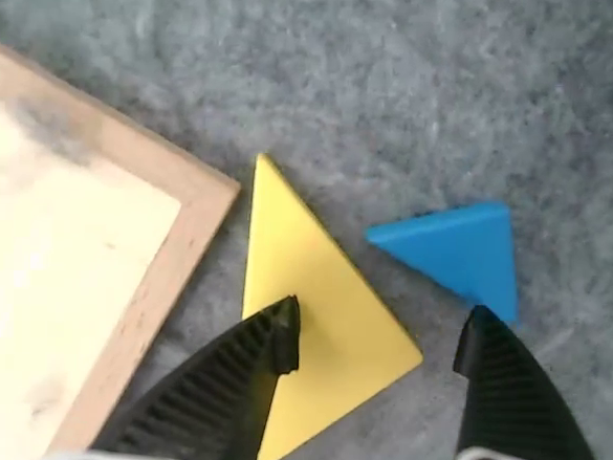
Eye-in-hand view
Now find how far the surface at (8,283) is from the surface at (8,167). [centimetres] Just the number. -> 8.6
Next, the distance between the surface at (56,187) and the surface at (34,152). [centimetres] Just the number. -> 2.6
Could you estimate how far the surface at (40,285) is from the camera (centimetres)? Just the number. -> 35.2
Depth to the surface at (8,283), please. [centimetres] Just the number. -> 35.1
